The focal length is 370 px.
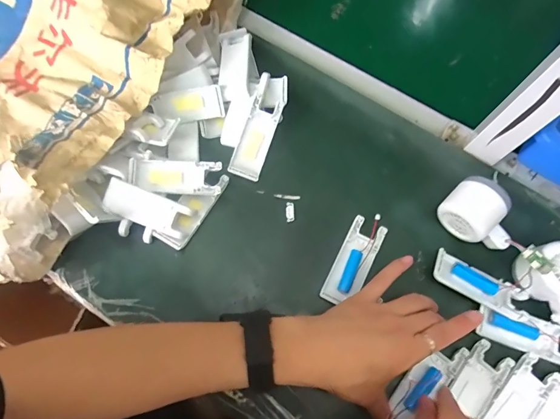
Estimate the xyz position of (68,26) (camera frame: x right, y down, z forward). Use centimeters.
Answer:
(-27.3, -23.6, 47.8)

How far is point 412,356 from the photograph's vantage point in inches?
12.97

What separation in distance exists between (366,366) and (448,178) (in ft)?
0.877

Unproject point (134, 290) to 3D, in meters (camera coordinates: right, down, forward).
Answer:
(-0.166, 0.092, 0.422)

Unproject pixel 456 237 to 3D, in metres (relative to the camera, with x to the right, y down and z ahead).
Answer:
(0.206, 0.033, 0.431)

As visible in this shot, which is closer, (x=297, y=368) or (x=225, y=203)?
(x=297, y=368)

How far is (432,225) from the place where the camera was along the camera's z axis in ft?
1.458

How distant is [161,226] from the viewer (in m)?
0.427

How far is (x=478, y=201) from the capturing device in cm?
40.9

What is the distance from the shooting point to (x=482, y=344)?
396 mm

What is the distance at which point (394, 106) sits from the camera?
1.615 ft

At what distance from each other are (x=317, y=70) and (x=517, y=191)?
29.6 cm

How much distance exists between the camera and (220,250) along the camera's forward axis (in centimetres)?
43.5

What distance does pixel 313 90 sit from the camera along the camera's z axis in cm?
49.0

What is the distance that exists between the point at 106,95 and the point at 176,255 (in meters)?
0.216

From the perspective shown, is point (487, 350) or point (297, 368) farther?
point (487, 350)

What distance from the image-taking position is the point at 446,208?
421mm

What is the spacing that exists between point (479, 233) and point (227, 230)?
0.936 feet

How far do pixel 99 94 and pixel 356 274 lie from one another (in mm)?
376

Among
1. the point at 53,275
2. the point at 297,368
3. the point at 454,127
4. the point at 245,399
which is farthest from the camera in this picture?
the point at 454,127

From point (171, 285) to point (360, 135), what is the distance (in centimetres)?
29.3

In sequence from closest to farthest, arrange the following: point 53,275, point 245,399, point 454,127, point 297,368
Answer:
point 297,368
point 245,399
point 53,275
point 454,127

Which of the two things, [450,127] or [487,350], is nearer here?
[487,350]
